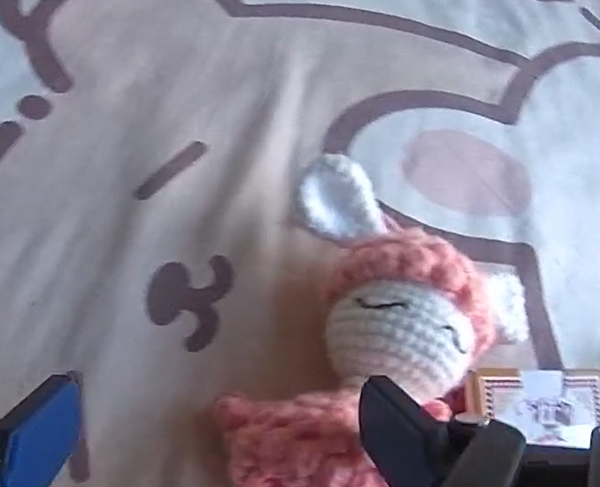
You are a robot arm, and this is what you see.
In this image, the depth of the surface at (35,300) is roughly 209 mm.
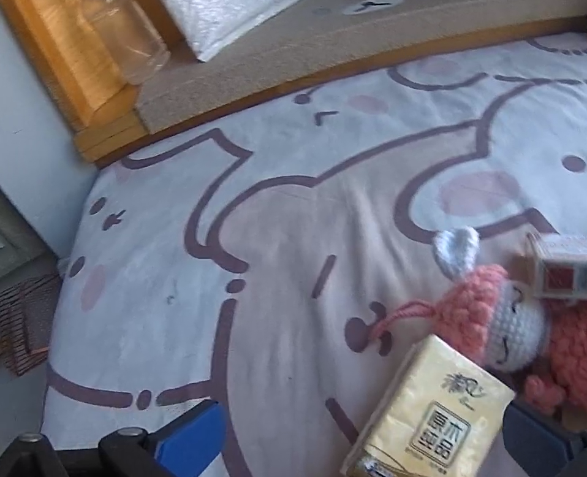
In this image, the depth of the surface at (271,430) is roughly 234 mm.
